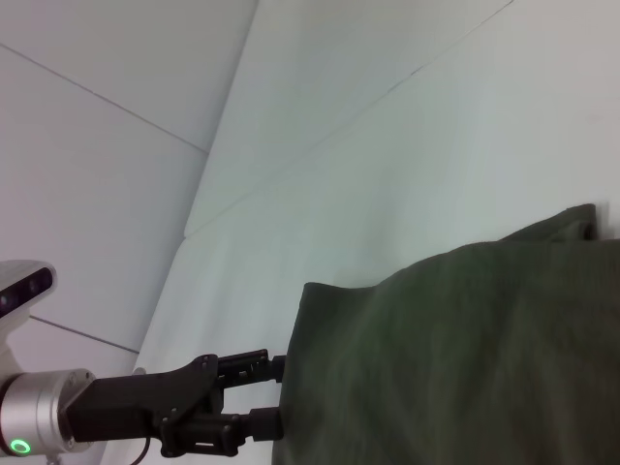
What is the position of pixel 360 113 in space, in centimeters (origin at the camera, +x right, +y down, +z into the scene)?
(4.6, -12.4, 59.8)

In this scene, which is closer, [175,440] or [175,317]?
[175,440]

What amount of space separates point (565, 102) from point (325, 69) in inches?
17.00

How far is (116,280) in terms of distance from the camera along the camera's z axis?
96.6cm

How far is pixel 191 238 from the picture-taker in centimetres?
95.8

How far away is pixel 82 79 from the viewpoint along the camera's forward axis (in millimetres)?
1002

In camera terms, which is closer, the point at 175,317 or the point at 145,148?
the point at 175,317

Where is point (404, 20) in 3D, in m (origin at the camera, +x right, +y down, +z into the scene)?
(0.090, -0.218, 0.601)

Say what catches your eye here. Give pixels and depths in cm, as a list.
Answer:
- pale wall [97, 144]: 99.4 cm

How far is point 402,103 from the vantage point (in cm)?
53.2

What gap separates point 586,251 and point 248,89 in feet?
2.803

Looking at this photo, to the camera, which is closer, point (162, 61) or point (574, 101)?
point (574, 101)

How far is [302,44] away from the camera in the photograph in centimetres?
86.9

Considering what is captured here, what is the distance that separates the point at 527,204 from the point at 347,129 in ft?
0.964

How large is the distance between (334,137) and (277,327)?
0.703 feet

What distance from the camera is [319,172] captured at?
62.7cm

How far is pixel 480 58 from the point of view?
1.487ft

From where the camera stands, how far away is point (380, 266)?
1.482 feet
